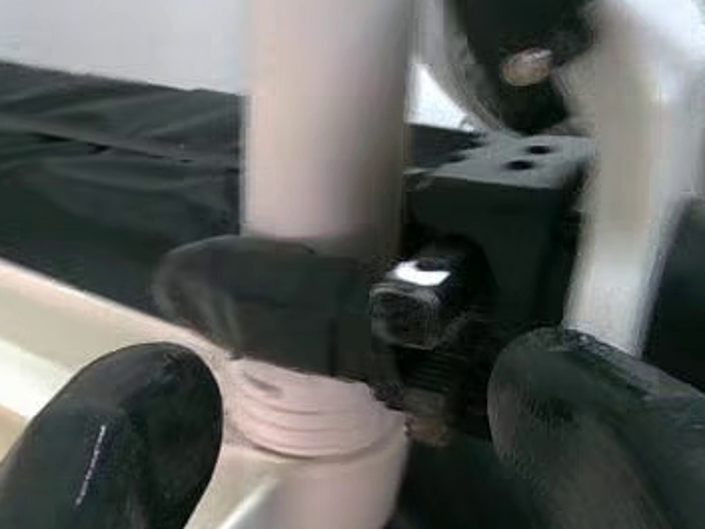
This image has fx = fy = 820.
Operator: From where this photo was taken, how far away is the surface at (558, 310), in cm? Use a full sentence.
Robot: The surface at (558, 310) is at a depth of 14.4 centimeters.
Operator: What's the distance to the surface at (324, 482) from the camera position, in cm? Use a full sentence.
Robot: In camera coordinates, the surface at (324, 482) has a depth of 19.1 centimeters.
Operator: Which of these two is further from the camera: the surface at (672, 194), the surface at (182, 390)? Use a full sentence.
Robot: Comparing how far the surface at (672, 194) and the surface at (182, 390) are from the camera, the farther is the surface at (672, 194).
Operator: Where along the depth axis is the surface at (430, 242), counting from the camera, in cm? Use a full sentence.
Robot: The z-distance from the camera to the surface at (430, 242) is 15.3 centimeters.
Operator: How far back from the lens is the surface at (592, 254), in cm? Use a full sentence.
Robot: The z-distance from the camera to the surface at (592, 254) is 13.5 centimeters.
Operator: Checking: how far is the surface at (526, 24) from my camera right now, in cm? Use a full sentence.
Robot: Seen from the camera, the surface at (526, 24) lies at a depth of 12.7 centimeters.
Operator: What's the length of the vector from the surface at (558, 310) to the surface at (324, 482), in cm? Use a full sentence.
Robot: The direct distance between the surface at (558, 310) and the surface at (324, 482) works out to 7.7 centimeters.
